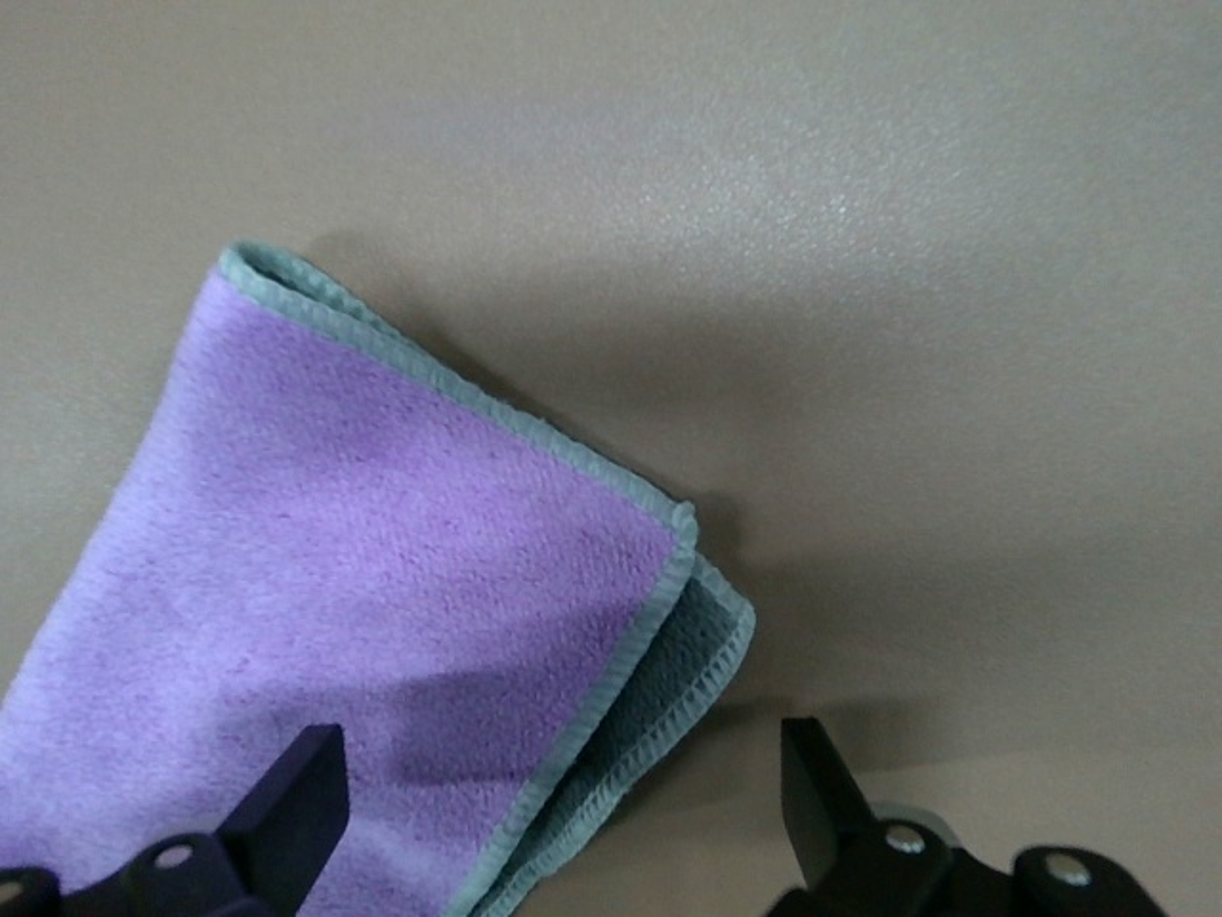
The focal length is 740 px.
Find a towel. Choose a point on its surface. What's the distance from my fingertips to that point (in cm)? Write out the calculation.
Where the fingertips would meet: at (567, 730), depth ≈ 16.4 cm
Towel: at (384, 572), depth ≈ 15.6 cm
Forward = object depth - fingertip depth = 15.6 - 16.4 = -0.8 cm
Right of the fingertips ≈ -3.8 cm
Down from the fingertips ≈ -3.6 cm
Straight-line distance = √(forward² + right² + down²) = √((-0.8)² + (-3.8)² + (-3.6)²) = 5.3 cm
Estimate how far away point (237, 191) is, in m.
0.146
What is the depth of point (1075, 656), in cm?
14.8
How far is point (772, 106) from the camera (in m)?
0.133
